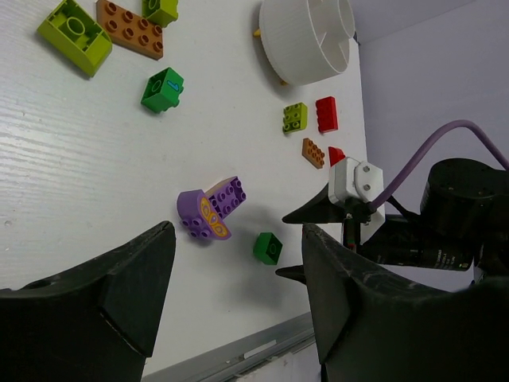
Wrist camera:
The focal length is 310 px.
<question>If the arm swaps the places of the green brick at (x=296, y=113) and the yellow-green lego at (x=67, y=28), which way does the green brick at (x=296, y=113) travel in the image, right or left?</question>
<answer>left</answer>
<question>Reading the picture upward from its lower edge, which comes last, the orange lego at (x=130, y=31) or the green brick at (x=296, y=113)?</question>
<answer>the orange lego</answer>
<question>To make more packing room between the gripper and the orange lego at (x=130, y=31), which direction should the orange lego at (x=130, y=31) be pushed, as seen from the camera, left or right?</question>
<answer>left</answer>
<question>Once the image is turned upside down by a half-turn rotation, is the green brick at (x=296, y=113) on the right or left of the orange lego at (x=130, y=31)?</question>
<answer>left</answer>
<question>If this photo were rotated 360 degrees, which side would the yellow-green lego at (x=67, y=28) be on, left or right?</question>
<answer>left</answer>
<question>Which direction should the green brick at (x=296, y=113) be pushed, away from the camera or toward the camera, so it ends up the same distance from the lens as the orange lego at (x=130, y=31)?</question>
<answer>toward the camera</answer>
